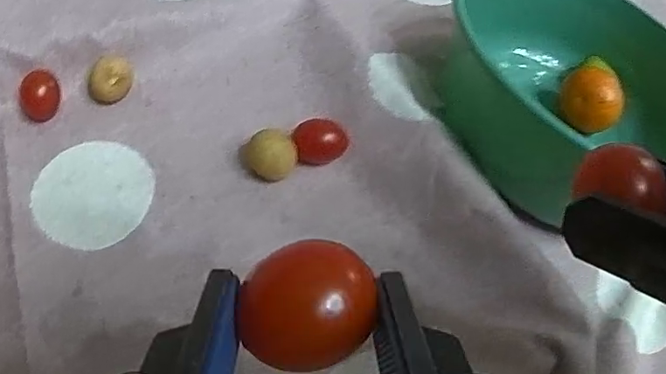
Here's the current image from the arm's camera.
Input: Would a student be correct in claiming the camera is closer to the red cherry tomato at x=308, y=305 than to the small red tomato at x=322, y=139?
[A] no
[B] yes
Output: [B] yes
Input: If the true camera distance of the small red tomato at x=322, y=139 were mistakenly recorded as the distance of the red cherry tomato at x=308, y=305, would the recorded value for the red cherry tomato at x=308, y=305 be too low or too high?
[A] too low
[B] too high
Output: [B] too high
